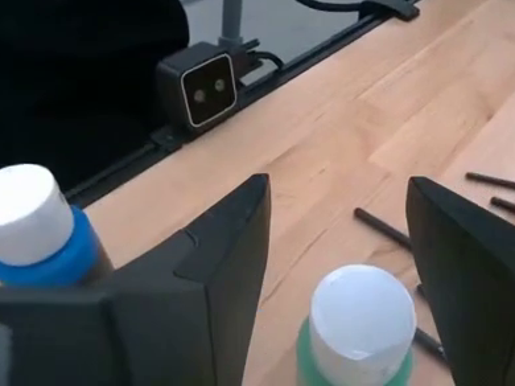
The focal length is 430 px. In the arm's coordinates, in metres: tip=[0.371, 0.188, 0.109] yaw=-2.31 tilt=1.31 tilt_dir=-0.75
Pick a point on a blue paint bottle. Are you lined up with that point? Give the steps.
Blue paint bottle: pixel (29, 231)
Spot straight below the gripper: (341, 267)
Gap right in the picture ≈ -0.088 m
Gap up in the picture ≈ 0.006 m
Picture right, in the arm's axes = (cos(yaw), sin(yaw)) = (cos(-2.31), sin(-2.31)) = (-0.674, -0.739)
Picture up, in the arm's axes = (-sin(yaw), cos(yaw)) = (0.739, -0.674)
Move = gap right × picture right + gap up × picture up = -0.088 × (-0.674, -0.739) + 0.006 × (0.739, -0.674) = (0.064, 0.061) m
Goal = tip + move = (0.371, 0.188) + (0.064, 0.061) = (0.435, 0.249) m
Length of the move = √(0.064² + 0.061²) = 0.088 m
Lined up (within 0.02 m)? 0.088 ≥ 0.02, so no
